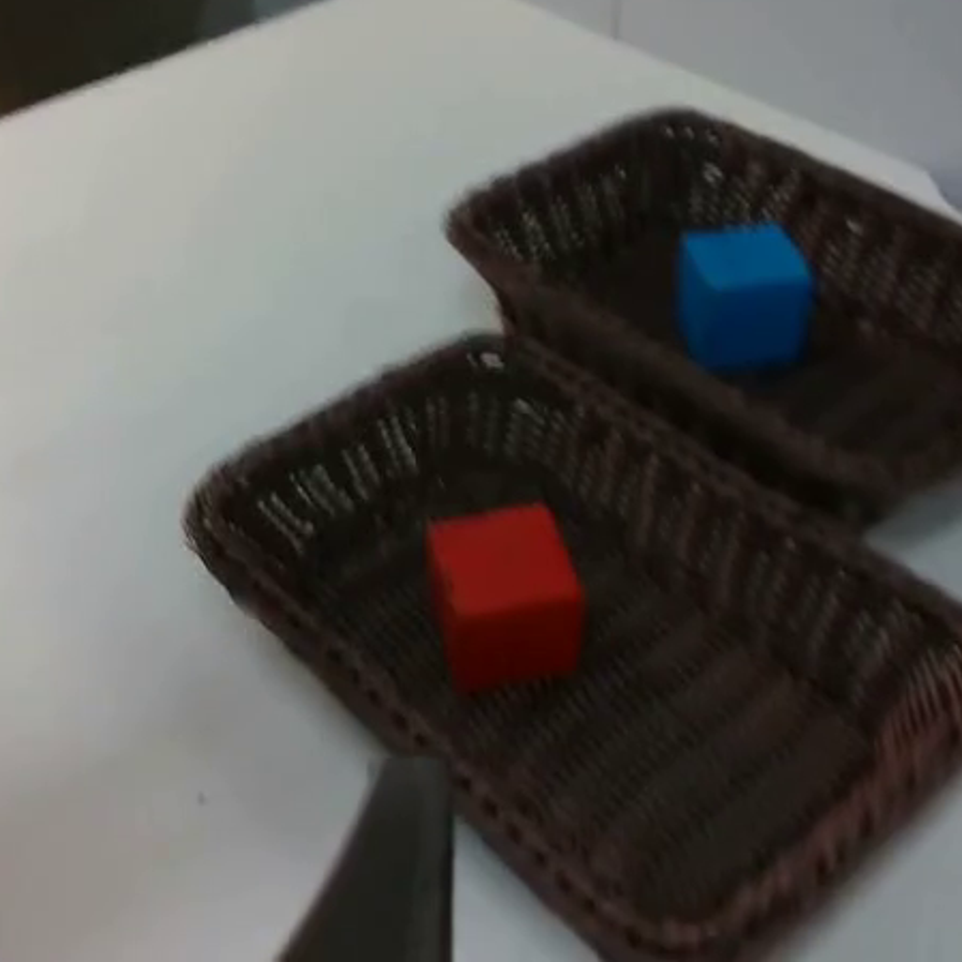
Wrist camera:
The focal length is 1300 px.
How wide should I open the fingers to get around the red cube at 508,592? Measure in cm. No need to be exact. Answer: 6 cm
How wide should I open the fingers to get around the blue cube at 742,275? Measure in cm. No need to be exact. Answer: 7 cm
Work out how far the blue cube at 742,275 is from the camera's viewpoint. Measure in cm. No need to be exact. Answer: 63 cm
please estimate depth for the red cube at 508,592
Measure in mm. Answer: 494 mm
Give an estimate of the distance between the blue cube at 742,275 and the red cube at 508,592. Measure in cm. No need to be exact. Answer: 23 cm
